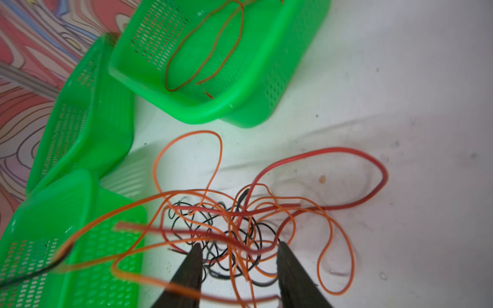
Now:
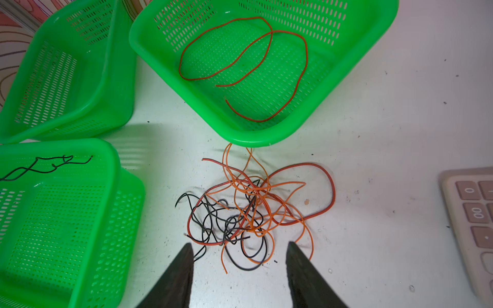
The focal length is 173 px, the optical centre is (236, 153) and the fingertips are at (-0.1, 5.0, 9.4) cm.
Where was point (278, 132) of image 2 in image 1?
[237, 88]
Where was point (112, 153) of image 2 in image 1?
[91, 178]
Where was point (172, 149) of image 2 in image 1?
[166, 163]
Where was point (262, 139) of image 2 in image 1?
[221, 103]
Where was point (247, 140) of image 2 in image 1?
[207, 114]
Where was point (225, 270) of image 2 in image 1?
[236, 290]
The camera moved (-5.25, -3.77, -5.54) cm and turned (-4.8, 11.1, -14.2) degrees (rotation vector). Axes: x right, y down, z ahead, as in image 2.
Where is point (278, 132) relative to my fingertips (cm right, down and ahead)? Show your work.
Match in image 1: (237, 88)
Lens distortion: small
Without the rotation = (237, 88) rotated by (4.8, -11.1, 14.2) degrees = (222, 68)
Parallax in y = 68 - 132 = -64 px
Pixels from centre = 68 - 153 = -85 px
Depth = (focal length × move down - pixels from centre × move ahead) / parallax = (173 × (-3.77) - (-85) × (-5.54)) / (-64) = (-652.21 - 470.9) / (-64) = -1123.11 / (-64) = 17.5 cm
Right of the camera = (x - centre x) × depth / focal length = (278 - 236) × 17.5 / 173 = 4.2 cm
Down from the camera = (y - centre y) × depth / focal length = (132 - 153) × 17.5 / 173 = -2.1 cm
Offset = (right, down, depth) - fingertips = (4.2, -2.1, 17.5) - (-0.1, 5.0, 9.4) = (4.3, -7.1, 8.1) cm
Is that point where the fingertips would close? no
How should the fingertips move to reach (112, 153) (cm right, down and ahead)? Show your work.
Match in image 1: (91, 178)
Lens distortion: small
Without the rotation = (91, 178) rotated by (4.8, -11.1, 14.2) degrees = (22, 118)
Parallax in x = 22 - 112 = -90 px
Pixels from centre = 22 - 236 = -214 px
Depth = (focal length × move right - pixels from centre × move ahead) / parallax = (173 × (-5.25) - (-214) × (-5.54)) / (-90) = (-908.25 - 1185.56) / (-90) = -2093.81 / (-90) = 23.3 cm
Right of the camera = (x - centre x) × depth / focal length = (112 - 236) × 23.3 / 173 = -16.7 cm
Down from the camera = (y - centre y) × depth / focal length = (153 - 153) × 23.3 / 173 = 0.0 cm
Offset = (right, down, depth) - fingertips = (-16.7, 0.0, 23.3) - (-0.1, 5.0, 9.4) = (-16.6, -5.0, 13.9) cm
Is that point where the fingertips would close? no
